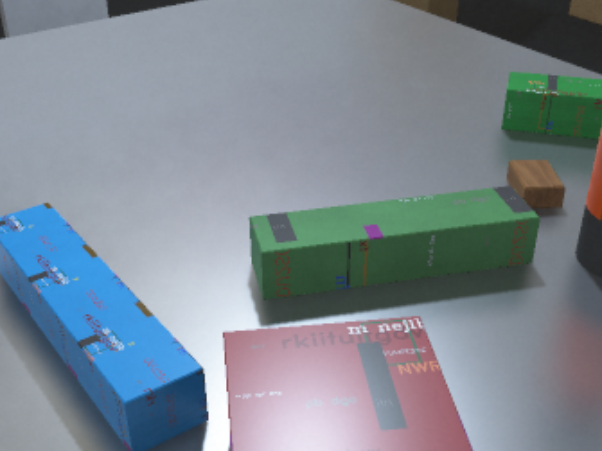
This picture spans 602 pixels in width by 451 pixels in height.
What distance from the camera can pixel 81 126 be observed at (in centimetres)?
75.0

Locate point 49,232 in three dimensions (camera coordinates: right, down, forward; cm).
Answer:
(-16.1, 0.5, 52.2)

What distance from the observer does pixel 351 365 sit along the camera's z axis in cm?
36.8

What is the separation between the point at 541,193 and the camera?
2.001ft

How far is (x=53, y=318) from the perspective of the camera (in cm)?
45.8

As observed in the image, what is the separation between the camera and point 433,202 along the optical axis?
21.77 inches

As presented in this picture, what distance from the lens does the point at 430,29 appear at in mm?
980

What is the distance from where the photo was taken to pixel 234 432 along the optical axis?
33.4 cm

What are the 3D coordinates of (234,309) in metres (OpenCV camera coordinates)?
(-0.042, 0.053, 0.512)

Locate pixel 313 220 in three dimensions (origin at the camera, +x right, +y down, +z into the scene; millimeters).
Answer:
(8, -3, 534)

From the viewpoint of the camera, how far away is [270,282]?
51.4 cm

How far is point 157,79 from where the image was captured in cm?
84.8
